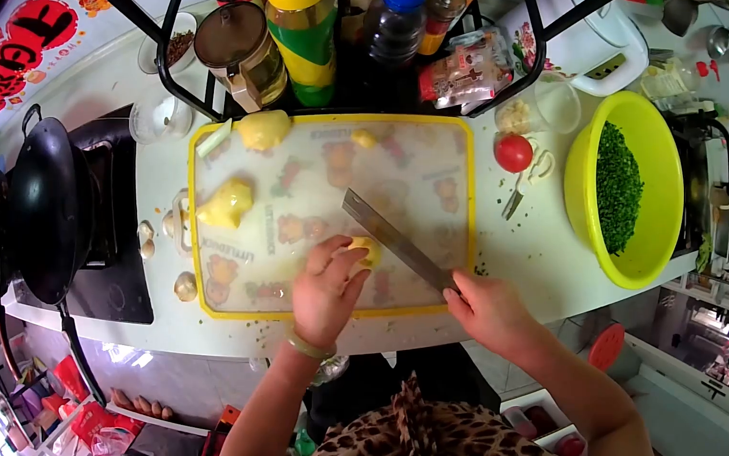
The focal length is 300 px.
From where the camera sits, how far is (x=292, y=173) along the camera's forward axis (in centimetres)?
40.5

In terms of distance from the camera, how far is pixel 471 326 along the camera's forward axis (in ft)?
0.969

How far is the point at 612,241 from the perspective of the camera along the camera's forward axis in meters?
0.430

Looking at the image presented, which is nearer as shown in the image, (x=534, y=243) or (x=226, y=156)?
(x=226, y=156)

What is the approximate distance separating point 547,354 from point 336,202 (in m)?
0.336

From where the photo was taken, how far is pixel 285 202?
41.0 centimetres

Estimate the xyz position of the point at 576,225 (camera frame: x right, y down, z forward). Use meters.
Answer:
(0.393, -0.008, 0.445)

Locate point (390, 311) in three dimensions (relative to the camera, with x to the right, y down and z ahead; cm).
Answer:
(3.8, 12.5, 43.0)

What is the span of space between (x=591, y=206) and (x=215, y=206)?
0.521 m

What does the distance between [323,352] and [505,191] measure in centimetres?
37.0

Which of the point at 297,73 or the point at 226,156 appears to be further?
the point at 226,156

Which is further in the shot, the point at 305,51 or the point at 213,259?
the point at 213,259

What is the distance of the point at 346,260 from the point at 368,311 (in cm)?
12.9

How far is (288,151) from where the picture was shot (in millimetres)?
402

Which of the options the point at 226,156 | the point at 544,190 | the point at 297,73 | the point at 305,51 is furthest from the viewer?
the point at 544,190

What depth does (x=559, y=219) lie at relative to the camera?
0.450 meters

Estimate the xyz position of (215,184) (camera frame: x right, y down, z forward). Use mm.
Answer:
(-219, -64, 391)

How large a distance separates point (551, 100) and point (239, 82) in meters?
0.498

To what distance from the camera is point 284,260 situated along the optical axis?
418 mm

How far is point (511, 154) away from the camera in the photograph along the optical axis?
40.4 centimetres

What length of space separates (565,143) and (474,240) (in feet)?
0.880

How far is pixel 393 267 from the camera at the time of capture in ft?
1.412

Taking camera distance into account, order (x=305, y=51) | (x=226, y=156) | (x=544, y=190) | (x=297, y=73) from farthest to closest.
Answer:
(x=544, y=190) → (x=226, y=156) → (x=297, y=73) → (x=305, y=51)
